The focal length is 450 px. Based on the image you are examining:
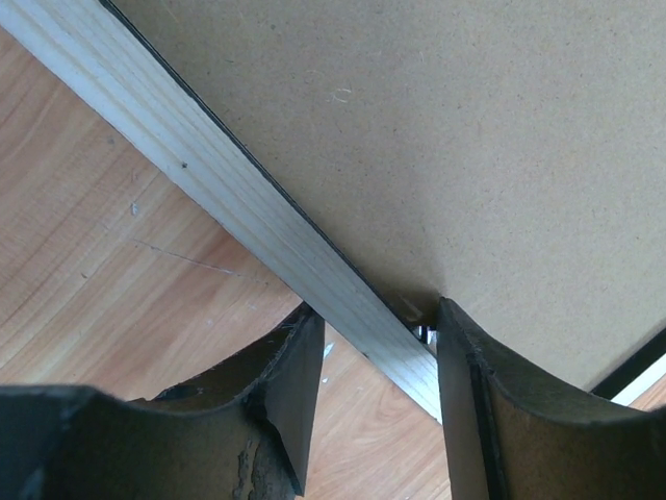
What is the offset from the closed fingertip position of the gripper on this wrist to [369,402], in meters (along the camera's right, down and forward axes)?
(0.000, 0.045, 0.040)

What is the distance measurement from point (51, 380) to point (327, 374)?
0.092 meters

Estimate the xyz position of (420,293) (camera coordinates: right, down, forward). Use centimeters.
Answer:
(3.0, 1.4, 14.8)

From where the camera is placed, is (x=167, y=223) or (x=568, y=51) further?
(x=167, y=223)

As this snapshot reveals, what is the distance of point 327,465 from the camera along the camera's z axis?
195 millimetres

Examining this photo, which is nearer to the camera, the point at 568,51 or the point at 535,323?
the point at 568,51

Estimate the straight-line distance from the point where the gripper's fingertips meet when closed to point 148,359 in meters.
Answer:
0.081

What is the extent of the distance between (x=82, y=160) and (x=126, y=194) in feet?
0.045

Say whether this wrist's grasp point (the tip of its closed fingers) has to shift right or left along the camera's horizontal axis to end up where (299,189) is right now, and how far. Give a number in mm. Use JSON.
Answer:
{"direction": "left", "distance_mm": 25}

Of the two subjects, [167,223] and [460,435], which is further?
[167,223]

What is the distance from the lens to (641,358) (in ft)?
0.629

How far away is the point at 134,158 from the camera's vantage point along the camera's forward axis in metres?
0.137

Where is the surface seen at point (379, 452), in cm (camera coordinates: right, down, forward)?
(2.1, 9.1, 20.0)

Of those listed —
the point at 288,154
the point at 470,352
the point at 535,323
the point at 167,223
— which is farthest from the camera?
the point at 535,323

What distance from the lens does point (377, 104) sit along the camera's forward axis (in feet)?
0.393

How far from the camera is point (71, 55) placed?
0.297 feet

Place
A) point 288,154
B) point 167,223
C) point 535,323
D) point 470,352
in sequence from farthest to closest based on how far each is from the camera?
point 535,323 > point 167,223 > point 288,154 > point 470,352

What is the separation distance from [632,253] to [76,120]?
19.4cm

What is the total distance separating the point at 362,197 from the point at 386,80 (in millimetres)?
32

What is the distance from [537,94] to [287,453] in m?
0.117

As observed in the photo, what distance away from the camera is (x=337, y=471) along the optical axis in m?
0.198

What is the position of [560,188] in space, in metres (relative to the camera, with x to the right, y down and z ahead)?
(0.076, -0.021, 0.143)

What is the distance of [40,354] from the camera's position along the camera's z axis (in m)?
0.151

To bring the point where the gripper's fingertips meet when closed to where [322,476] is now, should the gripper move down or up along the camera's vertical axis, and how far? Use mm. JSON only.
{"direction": "down", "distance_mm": 80}

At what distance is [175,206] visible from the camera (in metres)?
0.143

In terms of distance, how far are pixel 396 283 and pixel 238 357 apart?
0.210ft

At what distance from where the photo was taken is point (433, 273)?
5.78 inches
